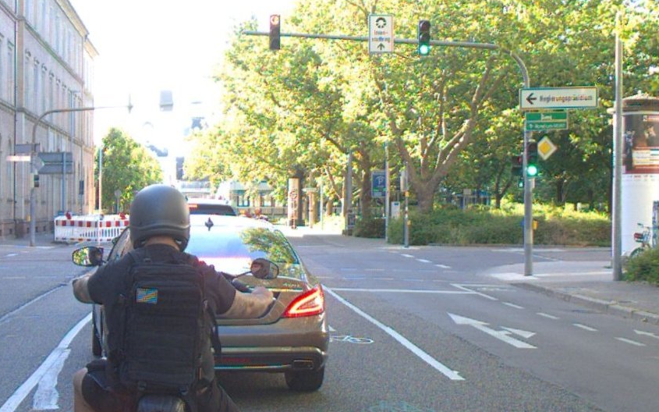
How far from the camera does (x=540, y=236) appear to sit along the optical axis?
52.9m

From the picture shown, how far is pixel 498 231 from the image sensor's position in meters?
53.5

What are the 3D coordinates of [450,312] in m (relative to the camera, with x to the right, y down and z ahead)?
(1.83, 1.56, 19.49)

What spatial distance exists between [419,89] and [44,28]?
83.8 ft

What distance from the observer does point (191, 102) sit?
51.5m

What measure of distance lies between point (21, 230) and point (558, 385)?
167ft

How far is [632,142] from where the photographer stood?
33.0m

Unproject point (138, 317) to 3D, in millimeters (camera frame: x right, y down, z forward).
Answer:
(-734, 407, 4799)

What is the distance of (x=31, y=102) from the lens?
62935 mm

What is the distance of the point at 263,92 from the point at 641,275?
5156 centimetres

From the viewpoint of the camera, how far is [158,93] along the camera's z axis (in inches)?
2021

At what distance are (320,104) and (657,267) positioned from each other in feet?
150

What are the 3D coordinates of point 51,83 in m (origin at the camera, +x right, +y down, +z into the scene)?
(-16.05, -6.81, 71.91)

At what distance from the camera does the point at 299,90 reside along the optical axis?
229 ft

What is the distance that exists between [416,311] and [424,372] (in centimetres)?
741

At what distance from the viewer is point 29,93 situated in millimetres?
62205

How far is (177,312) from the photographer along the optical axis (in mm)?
4817
